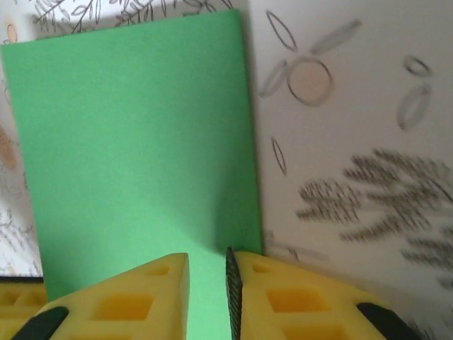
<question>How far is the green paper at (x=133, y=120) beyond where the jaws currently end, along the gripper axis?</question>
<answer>1.9cm</answer>
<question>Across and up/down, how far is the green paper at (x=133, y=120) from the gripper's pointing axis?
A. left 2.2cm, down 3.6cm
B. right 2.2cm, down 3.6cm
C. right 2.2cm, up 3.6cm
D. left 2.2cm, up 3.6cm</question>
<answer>D</answer>
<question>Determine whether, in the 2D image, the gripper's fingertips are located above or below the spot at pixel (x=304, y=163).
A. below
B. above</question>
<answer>A</answer>
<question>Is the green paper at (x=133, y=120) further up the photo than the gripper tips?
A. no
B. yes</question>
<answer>B</answer>
